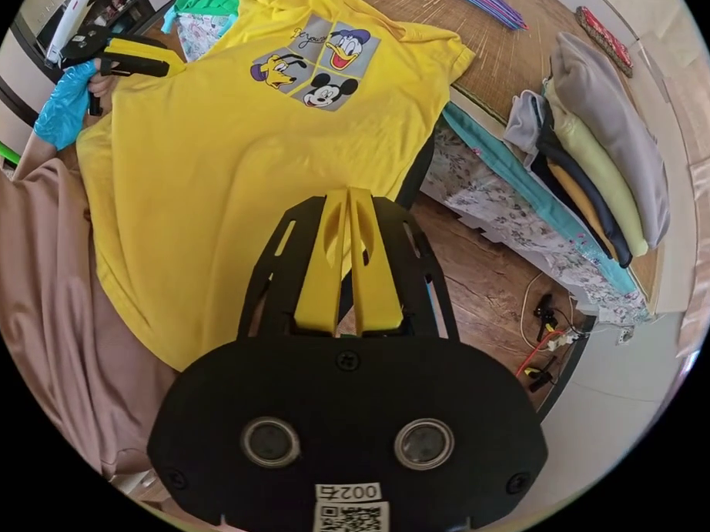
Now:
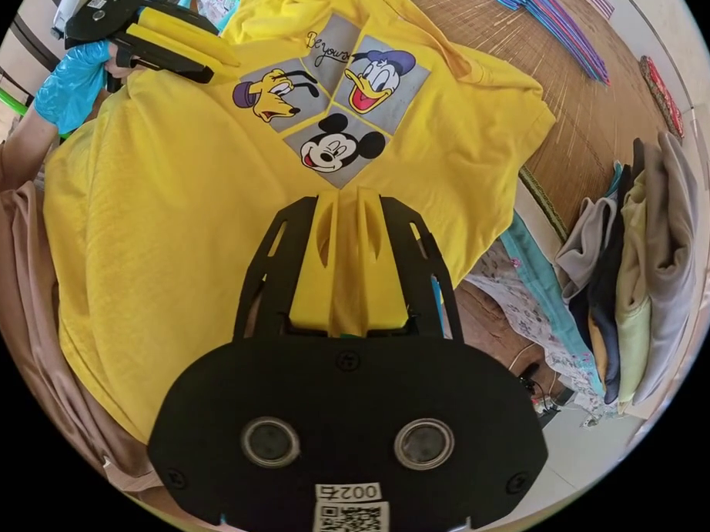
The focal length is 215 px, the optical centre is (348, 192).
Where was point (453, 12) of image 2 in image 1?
[392, 3]
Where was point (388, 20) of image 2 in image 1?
[349, 13]
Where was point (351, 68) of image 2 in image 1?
[330, 41]
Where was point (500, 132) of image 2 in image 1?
[433, 65]
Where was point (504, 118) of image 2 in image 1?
[434, 56]
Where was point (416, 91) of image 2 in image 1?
[373, 51]
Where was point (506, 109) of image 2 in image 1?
[435, 52]
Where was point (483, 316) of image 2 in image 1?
[482, 256]
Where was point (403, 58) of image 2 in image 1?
[362, 34]
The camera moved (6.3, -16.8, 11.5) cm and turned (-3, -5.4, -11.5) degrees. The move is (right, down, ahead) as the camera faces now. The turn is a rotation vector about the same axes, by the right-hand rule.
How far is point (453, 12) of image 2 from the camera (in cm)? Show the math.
Match in image 1: (392, 3)
Lens distortion: too large to triangulate
Estimated depth ≈ 34.4 cm
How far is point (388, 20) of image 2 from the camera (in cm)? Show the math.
Match in image 1: (349, 13)
Lens distortion: too large to triangulate
Estimated depth ≈ 26.8 cm
